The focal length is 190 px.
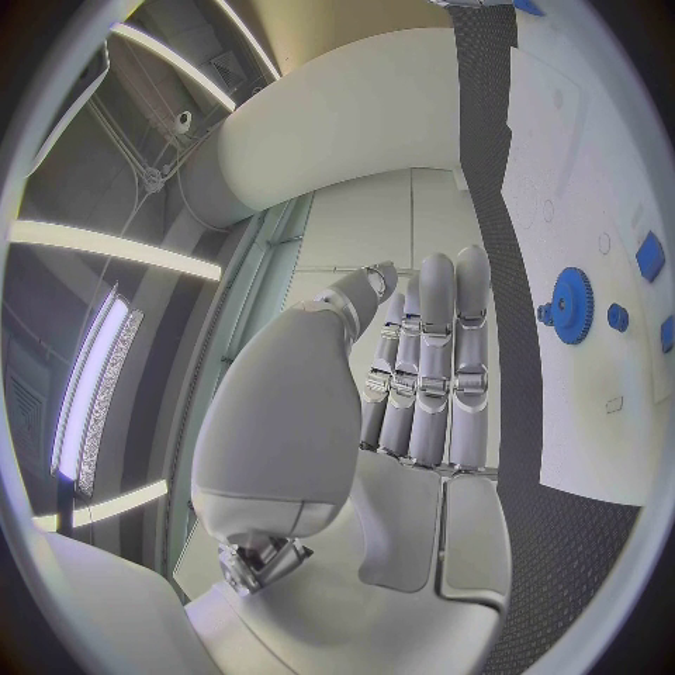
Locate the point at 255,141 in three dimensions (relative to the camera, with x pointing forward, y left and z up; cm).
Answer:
(99.7, 60.1, 111.4)

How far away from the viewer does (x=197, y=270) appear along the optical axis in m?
1.10

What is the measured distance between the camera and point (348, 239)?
52.29 inches

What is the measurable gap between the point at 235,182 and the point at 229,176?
0.06 meters

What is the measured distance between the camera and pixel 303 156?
3.671 ft

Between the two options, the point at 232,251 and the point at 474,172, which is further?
the point at 232,251

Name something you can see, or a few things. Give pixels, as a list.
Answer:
- gear (573,304)

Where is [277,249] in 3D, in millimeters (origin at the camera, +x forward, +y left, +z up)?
(1960, 694, 790)

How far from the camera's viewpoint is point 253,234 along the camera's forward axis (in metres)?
1.87

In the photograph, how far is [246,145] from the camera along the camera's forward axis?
101.4 centimetres

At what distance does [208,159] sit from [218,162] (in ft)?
0.32

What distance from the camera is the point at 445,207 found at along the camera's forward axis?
1132 millimetres

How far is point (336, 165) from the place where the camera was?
1.17 metres

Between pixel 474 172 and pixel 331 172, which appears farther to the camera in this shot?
pixel 331 172

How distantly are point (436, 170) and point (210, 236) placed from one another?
219.2cm

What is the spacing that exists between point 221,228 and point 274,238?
24.34 inches

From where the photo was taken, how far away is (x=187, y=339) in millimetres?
1248

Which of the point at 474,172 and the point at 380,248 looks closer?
the point at 474,172
